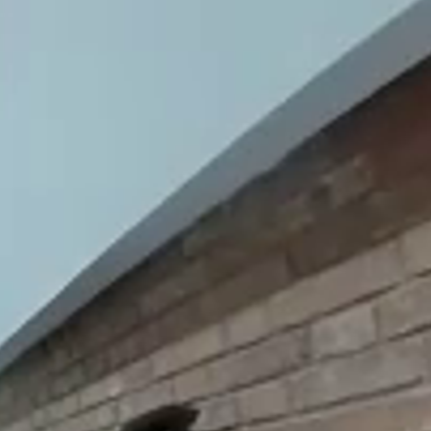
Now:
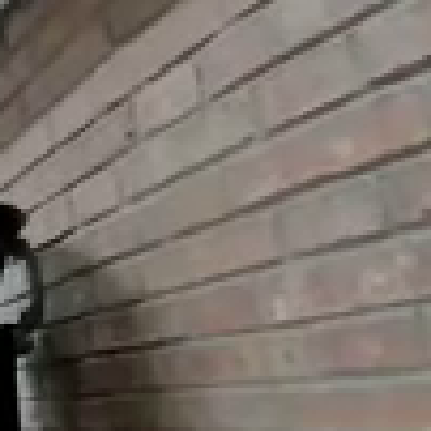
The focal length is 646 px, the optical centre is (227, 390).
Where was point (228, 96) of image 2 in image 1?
[404, 340]
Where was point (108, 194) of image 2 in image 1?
[278, 402]
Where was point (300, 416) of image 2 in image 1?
out of view
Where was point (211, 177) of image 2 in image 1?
[382, 406]
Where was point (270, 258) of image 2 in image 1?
out of view
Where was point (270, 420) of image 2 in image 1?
out of view
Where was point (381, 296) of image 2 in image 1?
out of view
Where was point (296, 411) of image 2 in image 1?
out of view
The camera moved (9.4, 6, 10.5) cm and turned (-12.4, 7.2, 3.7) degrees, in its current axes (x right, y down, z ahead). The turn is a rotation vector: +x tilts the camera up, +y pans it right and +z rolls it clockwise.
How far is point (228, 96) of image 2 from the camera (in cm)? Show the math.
Match in image 1: (404, 340)
Lens distortion: too large to triangulate
Estimated depth ~ 56.0 cm
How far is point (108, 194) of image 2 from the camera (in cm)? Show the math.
Match in image 1: (278, 402)
Lens distortion: too large to triangulate
Estimated depth ~ 72.8 cm
